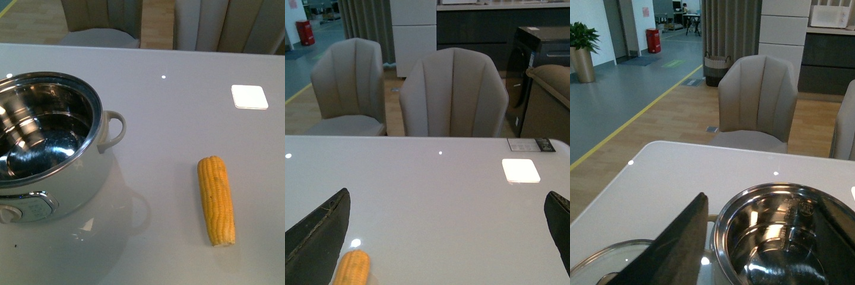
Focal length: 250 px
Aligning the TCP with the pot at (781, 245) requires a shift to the right.
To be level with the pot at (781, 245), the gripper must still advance 220 millimetres.
